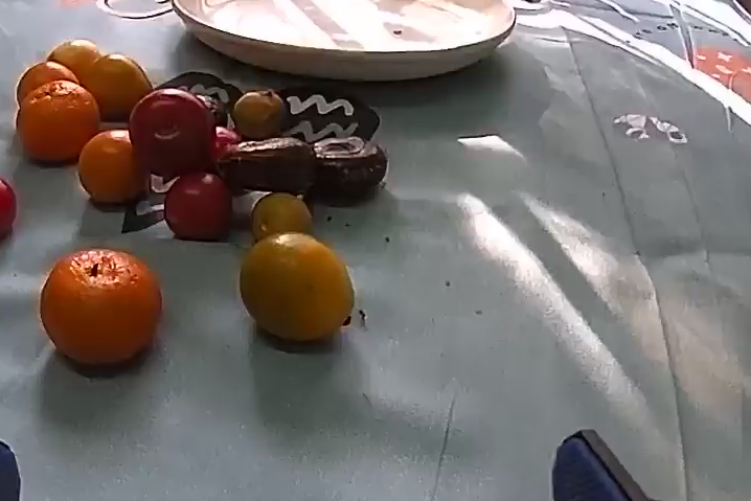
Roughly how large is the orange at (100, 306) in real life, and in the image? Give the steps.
Actual size ≈ 4.2 cm
Edge pixels: (100, 249), (100, 365)
Size in pixels = 365 - 249 = 116 px
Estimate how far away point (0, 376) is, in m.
0.218
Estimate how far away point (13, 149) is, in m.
0.341
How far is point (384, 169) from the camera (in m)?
0.304
